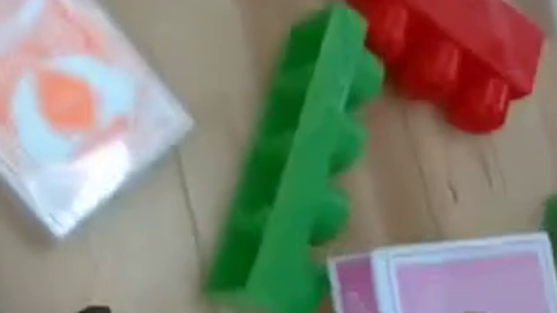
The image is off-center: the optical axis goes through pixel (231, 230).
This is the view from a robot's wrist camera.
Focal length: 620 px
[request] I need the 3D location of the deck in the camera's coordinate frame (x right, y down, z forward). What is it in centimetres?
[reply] (-6.7, -5.2, 19.8)
